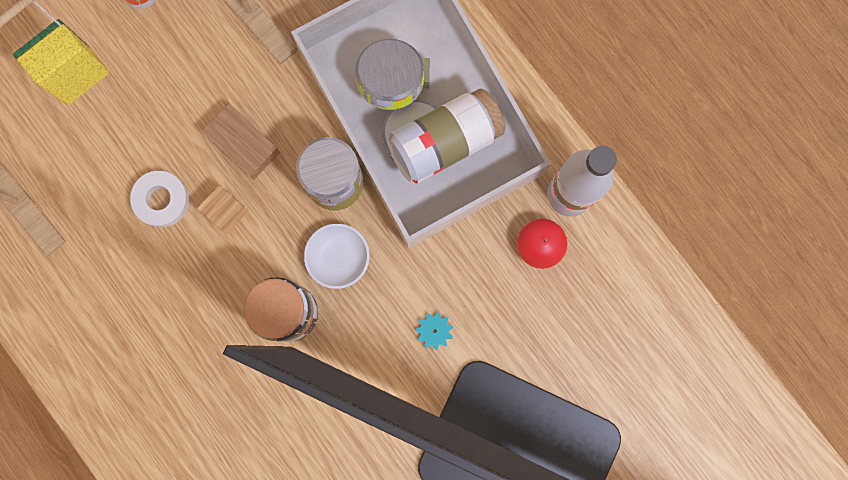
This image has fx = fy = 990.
- depth from camera for the jar at column 280, row 310
- 1.12 metres.
- Estimate depth: the cube at column 222, row 209.
- About 1.23 metres from the camera.
- distance the cube at column 222, row 209 and point column 256, row 179
- I'd say 0.07 metres.
- Compute the depth of the bowl at column 336, row 256 in camera coordinates.
- About 1.26 metres.
- How far from the camera would you say the sponge at column 61, row 63 is?
- Close to 0.99 metres.
- Tell me the distance from the viewpoint to point column 413, row 49.
- Point column 413, row 49 sits about 1.23 metres away.
